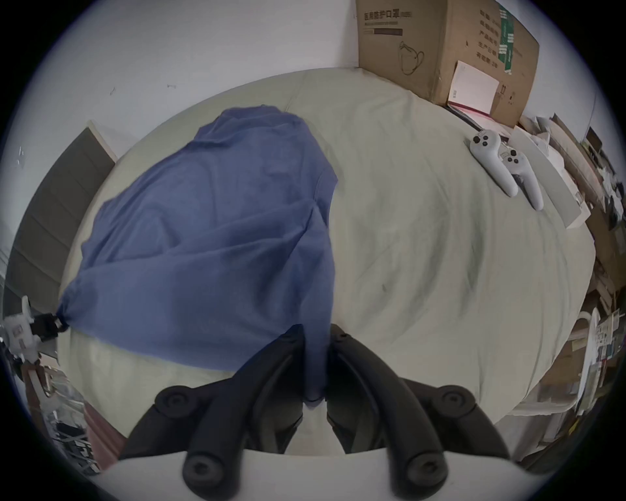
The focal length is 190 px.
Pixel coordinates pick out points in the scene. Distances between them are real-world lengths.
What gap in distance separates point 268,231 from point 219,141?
217 millimetres

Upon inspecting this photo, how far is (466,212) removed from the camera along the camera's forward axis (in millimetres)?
161

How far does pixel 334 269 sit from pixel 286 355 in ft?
0.273

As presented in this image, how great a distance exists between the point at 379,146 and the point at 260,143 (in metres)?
0.171

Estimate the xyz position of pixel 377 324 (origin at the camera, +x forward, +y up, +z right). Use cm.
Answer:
(12.6, -5.5, 4.8)

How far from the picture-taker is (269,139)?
0.239 m

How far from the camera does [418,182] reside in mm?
185

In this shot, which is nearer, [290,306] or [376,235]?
[290,306]

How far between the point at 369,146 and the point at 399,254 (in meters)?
0.164

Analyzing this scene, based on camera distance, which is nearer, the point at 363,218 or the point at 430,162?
the point at 363,218

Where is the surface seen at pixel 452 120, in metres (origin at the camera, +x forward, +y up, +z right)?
(0.274, 0.298, 0.319)

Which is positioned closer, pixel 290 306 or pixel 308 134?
pixel 290 306

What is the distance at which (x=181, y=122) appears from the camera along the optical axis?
472 mm

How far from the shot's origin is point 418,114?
27.7cm

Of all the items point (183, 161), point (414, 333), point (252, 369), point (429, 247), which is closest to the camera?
point (252, 369)

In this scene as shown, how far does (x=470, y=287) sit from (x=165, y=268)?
299 millimetres

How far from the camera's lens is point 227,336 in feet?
0.422

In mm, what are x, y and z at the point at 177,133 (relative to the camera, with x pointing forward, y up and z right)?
(402, 370, -428)

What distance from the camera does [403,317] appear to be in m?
0.126

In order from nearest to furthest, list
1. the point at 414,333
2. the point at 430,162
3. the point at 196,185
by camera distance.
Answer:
1. the point at 414,333
2. the point at 430,162
3. the point at 196,185

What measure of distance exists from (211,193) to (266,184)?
0.079m

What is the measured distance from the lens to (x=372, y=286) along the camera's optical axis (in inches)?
5.50

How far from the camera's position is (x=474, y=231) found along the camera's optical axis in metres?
0.150
